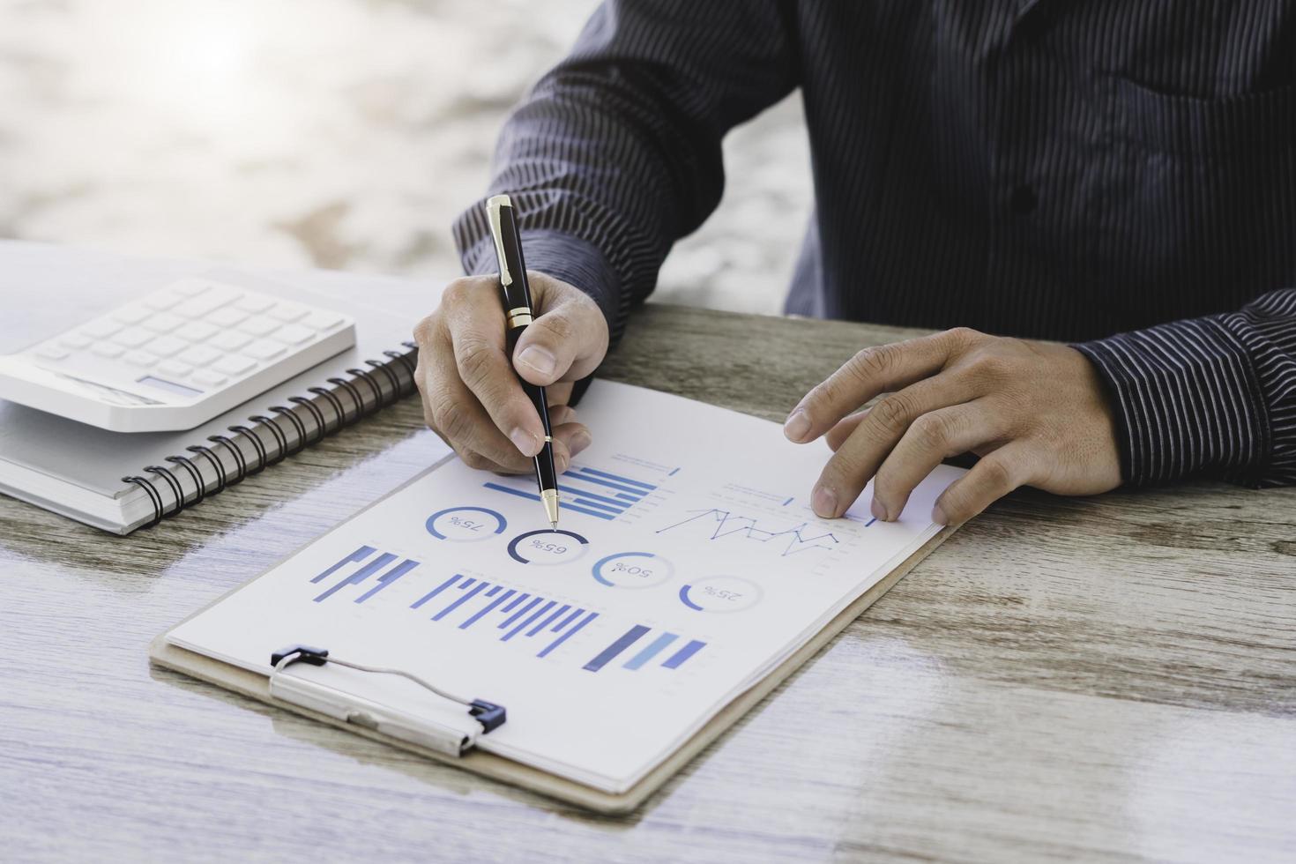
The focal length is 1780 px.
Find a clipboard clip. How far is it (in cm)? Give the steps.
Position in the image: (376, 710)
Edges: (270, 674), (501, 726)
Size in pixels = sqrt((501 - 270)^2 + (726 - 674)^2) = 237 px
Real size ≈ 9.6 cm
Depth = focal length * real size / size in pixels = 1780 * 9.6 / 237 = 72.1 cm
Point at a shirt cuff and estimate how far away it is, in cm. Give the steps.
Position in the image: (1182, 403)
Edges: (1107, 338), (1257, 473)
Size in pixels = sqrt((1257 - 1107)^2 + (473 - 338)^2) = 202 px
Real size ≈ 10.3 cm
Depth = focal length * real size / size in pixels = 1780 * 10.3 / 202 = 90.8 cm
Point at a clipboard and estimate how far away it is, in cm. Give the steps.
Position in the image: (525, 772)
Edges: (156, 662), (953, 526)
Size in pixels = sqrt((953 - 156)^2 + (662 - 526)^2) = 809 px
Real size ≈ 33.0 cm
Depth = focal length * real size / size in pixels = 1780 * 33.0 / 809 = 72.6 cm
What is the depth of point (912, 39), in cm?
126.2
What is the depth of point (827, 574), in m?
0.82
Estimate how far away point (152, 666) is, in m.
0.77
